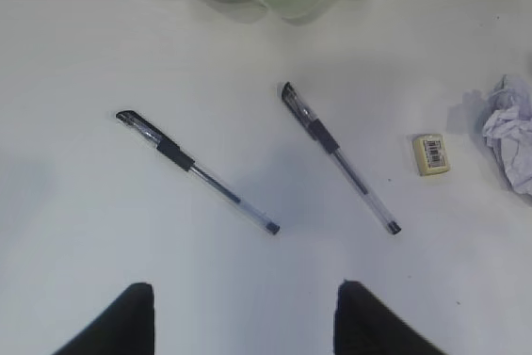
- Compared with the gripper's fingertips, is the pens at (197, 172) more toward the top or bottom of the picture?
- top
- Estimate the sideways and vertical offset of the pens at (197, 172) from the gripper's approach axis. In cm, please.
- 3.4 cm left, 3.9 cm down
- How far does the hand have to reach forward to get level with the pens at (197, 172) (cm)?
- around 23.5 cm
